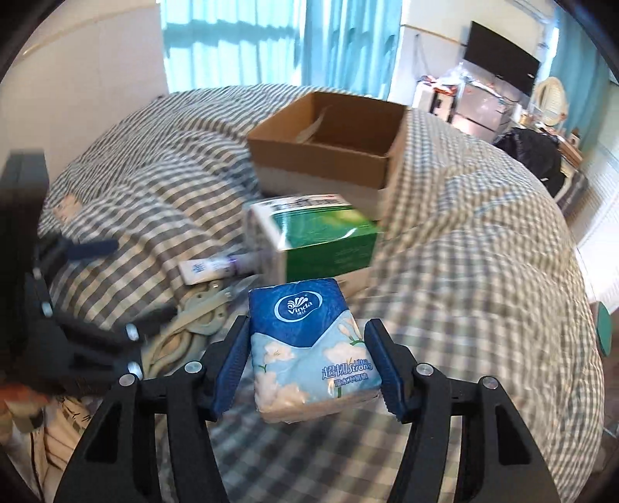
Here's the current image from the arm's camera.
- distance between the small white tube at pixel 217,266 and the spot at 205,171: 18.4cm
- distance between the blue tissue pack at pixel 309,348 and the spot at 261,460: 8.6cm
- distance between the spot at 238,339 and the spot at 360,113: 43.0cm
